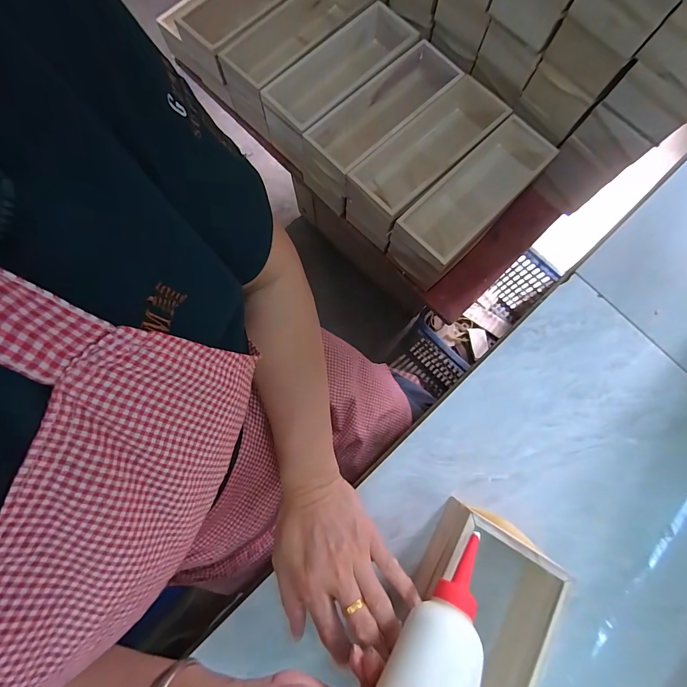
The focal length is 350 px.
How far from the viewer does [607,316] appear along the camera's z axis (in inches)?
15.64

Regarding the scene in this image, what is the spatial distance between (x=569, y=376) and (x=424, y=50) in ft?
1.99

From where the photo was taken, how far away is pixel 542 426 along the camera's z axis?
370 millimetres

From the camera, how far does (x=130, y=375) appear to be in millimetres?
153

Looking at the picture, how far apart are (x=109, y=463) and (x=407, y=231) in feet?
1.60

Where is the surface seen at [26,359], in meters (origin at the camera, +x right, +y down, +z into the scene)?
(-0.112, 0.006, 0.123)

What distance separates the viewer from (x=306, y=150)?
1.937 ft

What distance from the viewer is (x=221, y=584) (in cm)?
43.1

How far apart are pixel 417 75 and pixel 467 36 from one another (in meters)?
0.09

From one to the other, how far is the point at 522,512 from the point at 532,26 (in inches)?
25.79

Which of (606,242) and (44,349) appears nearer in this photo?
(44,349)

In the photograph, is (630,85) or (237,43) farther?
(237,43)

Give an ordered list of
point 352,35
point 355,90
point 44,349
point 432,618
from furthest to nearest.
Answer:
point 352,35, point 355,90, point 432,618, point 44,349

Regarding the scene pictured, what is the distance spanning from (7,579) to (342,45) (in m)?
0.84

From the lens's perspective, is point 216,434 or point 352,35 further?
point 352,35

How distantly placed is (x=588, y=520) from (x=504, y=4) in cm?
69.8

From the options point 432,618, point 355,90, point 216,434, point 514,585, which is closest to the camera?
point 216,434

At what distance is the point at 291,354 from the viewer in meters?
0.31

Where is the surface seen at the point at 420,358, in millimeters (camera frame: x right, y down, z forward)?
(231, 46, 1051)

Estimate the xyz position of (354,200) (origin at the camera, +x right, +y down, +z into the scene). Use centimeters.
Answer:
(1.9, -24.2, 59.3)

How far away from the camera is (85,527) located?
0.511 ft

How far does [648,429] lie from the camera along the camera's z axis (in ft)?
1.22

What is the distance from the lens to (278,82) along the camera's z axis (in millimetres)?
587
